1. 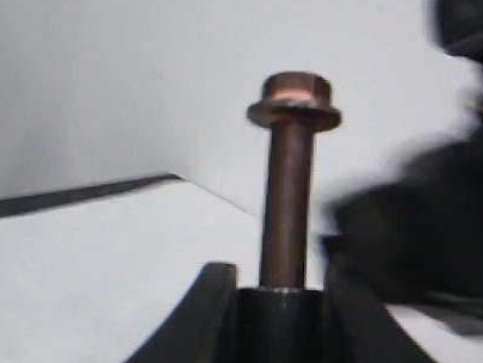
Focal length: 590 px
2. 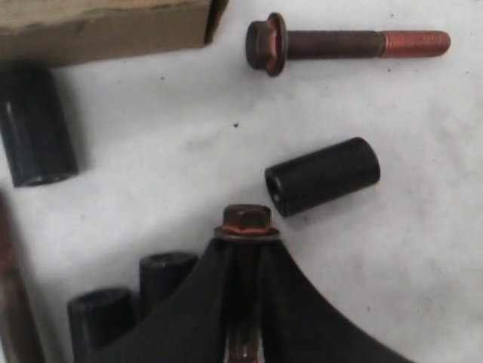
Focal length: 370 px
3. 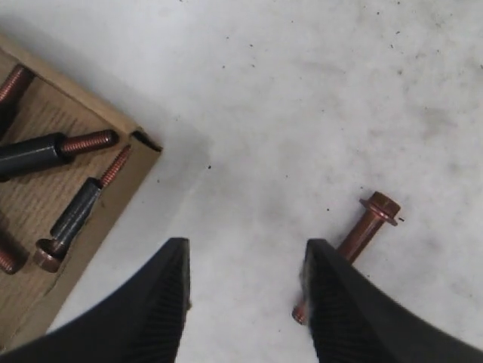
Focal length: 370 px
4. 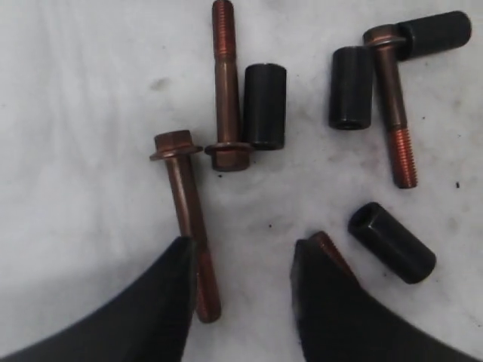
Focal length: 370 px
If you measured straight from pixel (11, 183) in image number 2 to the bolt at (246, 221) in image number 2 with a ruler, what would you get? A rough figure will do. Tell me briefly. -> Best guess: 76 millimetres.
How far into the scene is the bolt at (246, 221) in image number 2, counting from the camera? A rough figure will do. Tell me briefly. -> Around 111 millimetres.
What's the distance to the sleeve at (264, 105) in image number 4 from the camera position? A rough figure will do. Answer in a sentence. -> The camera is 154 millimetres from the sleeve at (264, 105) in image number 4.
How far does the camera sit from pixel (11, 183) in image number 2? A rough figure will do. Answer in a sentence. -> It's about 121 millimetres away.
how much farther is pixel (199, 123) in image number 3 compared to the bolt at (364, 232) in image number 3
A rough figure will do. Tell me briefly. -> Around 27 millimetres deeper.
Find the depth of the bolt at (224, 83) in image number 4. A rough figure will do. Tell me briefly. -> 157 millimetres or so.
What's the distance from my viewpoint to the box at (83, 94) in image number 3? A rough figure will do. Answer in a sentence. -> It's roughly 174 millimetres from the lens.
